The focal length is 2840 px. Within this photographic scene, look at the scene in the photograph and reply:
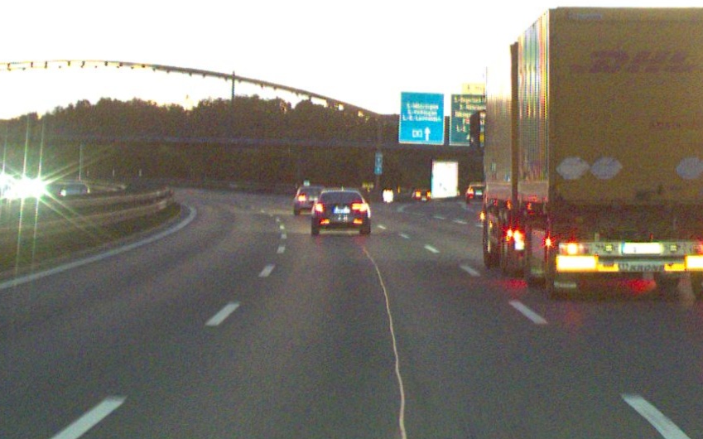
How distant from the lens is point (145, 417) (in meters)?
19.0

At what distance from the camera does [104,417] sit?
62.2 ft

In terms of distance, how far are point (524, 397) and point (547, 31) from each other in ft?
85.0

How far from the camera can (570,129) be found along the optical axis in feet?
127

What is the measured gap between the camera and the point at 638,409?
1896cm

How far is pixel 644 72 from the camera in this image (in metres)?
37.1

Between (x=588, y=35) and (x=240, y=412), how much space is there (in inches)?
734

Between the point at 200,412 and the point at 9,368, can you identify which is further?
the point at 9,368

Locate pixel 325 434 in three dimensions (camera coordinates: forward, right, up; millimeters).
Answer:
(17586, -163, -1323)

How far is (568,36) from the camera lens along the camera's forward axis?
1547 inches

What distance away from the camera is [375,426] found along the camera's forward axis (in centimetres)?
1801

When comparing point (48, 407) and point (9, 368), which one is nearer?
point (48, 407)

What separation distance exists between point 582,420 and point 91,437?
10.5 feet

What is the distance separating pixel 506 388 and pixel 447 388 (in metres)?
0.45

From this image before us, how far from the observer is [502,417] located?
18626 mm

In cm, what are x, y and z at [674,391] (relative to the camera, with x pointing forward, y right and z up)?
(2069, 236, -125)

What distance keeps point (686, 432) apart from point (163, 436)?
127 inches

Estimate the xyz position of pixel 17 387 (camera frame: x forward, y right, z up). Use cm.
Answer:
(2206, -259, -129)

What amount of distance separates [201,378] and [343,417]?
14.6 feet

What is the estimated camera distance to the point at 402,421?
18.3m
